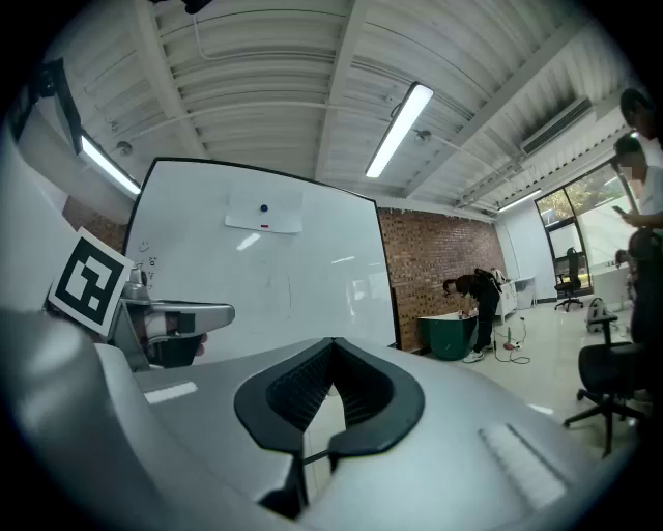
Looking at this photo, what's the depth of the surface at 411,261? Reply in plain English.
The picture puts the surface at 411,261 at a depth of 2.32m.
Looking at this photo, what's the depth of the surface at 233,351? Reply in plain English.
The picture puts the surface at 233,351 at a depth of 0.40m.
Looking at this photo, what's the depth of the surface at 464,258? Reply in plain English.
The picture puts the surface at 464,258 at a depth of 2.61m.
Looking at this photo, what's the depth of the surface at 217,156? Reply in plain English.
The picture puts the surface at 217,156 at a depth of 1.49m.
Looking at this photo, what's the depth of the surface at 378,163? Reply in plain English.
The picture puts the surface at 378,163 at a depth of 1.54m.
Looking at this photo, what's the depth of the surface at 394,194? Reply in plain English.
The picture puts the surface at 394,194 at a depth of 2.67m.
